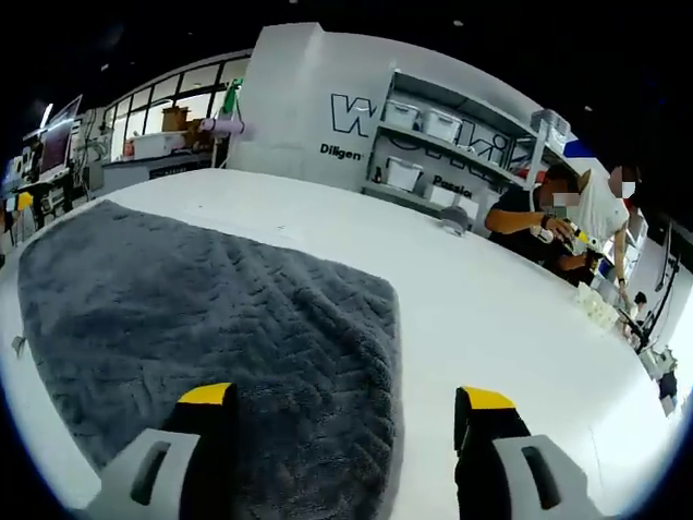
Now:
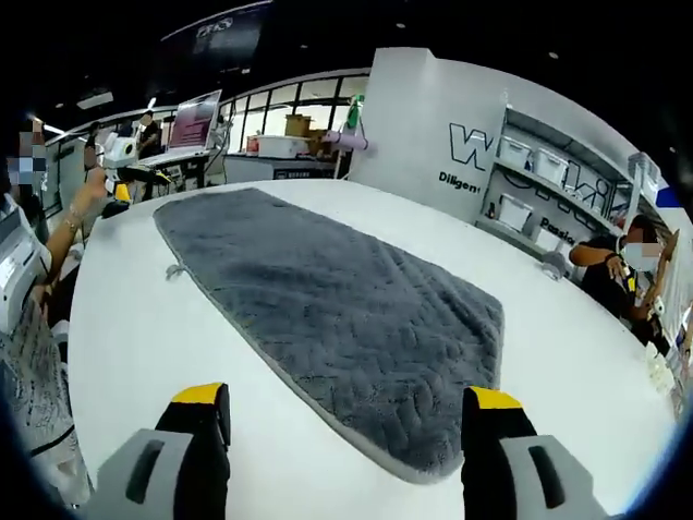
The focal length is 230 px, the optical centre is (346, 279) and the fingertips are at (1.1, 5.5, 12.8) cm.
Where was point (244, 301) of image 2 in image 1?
[55, 378]
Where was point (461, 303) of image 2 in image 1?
[323, 305]
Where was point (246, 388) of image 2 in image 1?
out of view
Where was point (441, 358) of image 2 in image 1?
[292, 421]
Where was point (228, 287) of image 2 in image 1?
[46, 359]
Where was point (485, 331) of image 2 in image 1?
[365, 347]
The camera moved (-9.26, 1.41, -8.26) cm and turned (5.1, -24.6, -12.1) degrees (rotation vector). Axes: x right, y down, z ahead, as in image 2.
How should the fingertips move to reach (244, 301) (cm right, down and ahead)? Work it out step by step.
In image 1: (55, 378)
Lens distortion: too large to triangulate
Depth ≈ 21.4 cm
Right of the camera ≈ -10.2 cm
Down from the camera ≈ 2.1 cm
From the fingertips = (right, down, depth) - fingertips = (-10.2, 2.1, 21.4) - (1.1, 5.5, 12.8) = (-11.3, -3.4, 8.6) cm
Between the fingers? no
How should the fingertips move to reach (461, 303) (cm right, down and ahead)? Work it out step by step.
In image 1: (323, 305)
Lens distortion: too large to triangulate
Depth ≈ 28.0 cm
Right of the camera ≈ 15.4 cm
Down from the camera ≈ 3.2 cm
From the fingertips = (right, down, depth) - fingertips = (15.4, 3.2, 28.0) - (1.1, 5.5, 12.8) = (14.3, -2.3, 15.2) cm
Between the fingers? no
